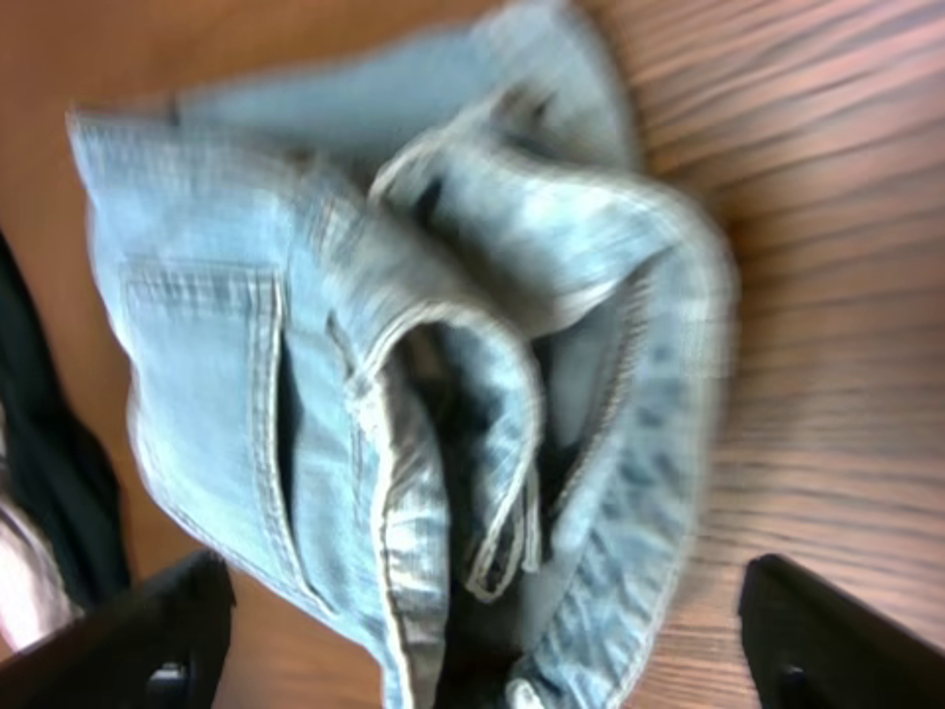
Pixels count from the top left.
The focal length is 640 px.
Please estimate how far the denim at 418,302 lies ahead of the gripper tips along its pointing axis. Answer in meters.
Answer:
The approach-axis offset between the TCP and the denim at 418,302 is 0.092 m.
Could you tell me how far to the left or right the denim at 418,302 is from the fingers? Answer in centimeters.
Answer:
Lining my fingers up with the denim at 418,302 takes a sideways move of 1.8 cm to the left.
